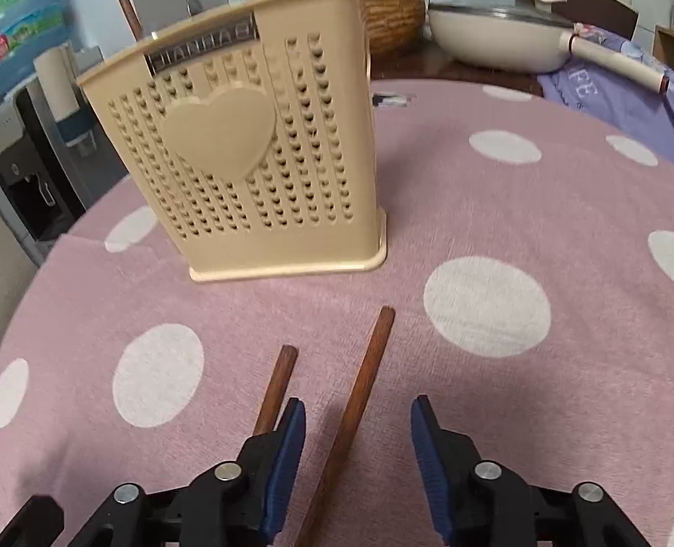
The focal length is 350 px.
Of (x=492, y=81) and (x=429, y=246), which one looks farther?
(x=492, y=81)

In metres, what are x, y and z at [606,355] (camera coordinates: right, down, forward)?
(0.136, 0.038, 0.136)

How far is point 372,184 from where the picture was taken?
0.17m

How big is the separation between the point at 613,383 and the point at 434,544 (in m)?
0.11

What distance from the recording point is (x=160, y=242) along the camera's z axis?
0.901 feet

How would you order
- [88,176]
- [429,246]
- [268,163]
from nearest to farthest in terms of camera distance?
[268,163] → [429,246] → [88,176]

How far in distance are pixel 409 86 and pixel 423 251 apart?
0.37 metres

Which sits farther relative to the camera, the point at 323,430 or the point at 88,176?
the point at 88,176

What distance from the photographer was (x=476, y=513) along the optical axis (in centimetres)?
6.1

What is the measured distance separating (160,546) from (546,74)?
728 mm

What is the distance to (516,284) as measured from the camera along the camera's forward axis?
0.18m

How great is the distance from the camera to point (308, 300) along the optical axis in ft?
0.65

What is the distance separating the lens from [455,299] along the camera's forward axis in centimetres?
17.9

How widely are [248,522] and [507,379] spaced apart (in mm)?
127

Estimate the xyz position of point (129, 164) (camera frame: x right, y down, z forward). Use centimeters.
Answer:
(-11.3, -6.2, 16.1)

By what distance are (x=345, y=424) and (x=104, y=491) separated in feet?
0.46

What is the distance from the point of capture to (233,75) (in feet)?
0.41

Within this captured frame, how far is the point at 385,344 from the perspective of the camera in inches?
6.60

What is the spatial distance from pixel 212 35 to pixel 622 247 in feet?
0.87

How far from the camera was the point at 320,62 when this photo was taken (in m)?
0.12

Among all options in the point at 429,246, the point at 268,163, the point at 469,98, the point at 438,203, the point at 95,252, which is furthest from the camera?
the point at 469,98

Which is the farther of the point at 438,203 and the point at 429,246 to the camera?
the point at 438,203

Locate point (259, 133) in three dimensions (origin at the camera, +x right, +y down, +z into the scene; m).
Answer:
(-0.035, -0.063, 0.146)
